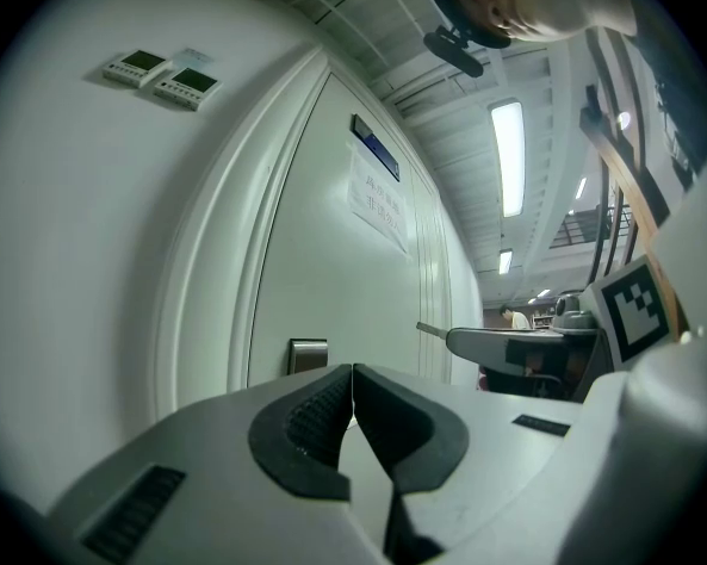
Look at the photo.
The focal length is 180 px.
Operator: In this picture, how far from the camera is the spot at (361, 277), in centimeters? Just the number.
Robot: 39.7
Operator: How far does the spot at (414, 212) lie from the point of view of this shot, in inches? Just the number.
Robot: 28.6
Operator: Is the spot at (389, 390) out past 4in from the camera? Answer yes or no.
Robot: No.
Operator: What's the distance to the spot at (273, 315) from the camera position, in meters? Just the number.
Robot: 0.238
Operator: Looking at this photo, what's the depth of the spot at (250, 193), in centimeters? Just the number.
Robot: 21.0
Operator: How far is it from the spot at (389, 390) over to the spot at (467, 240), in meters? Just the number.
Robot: 3.341
